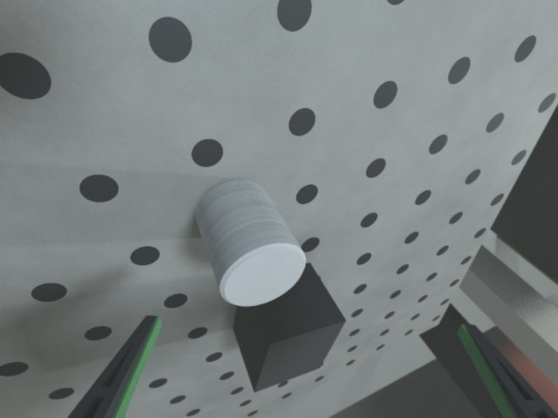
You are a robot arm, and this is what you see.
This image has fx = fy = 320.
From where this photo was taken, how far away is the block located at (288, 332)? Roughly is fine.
0.17 m
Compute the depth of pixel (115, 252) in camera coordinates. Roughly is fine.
0.14 m
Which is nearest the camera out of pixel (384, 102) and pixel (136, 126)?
pixel (136, 126)
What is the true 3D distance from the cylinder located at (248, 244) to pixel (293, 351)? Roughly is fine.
0.10 m
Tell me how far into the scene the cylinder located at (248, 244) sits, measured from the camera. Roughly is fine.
0.12 m
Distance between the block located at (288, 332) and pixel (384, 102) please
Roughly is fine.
0.13 m
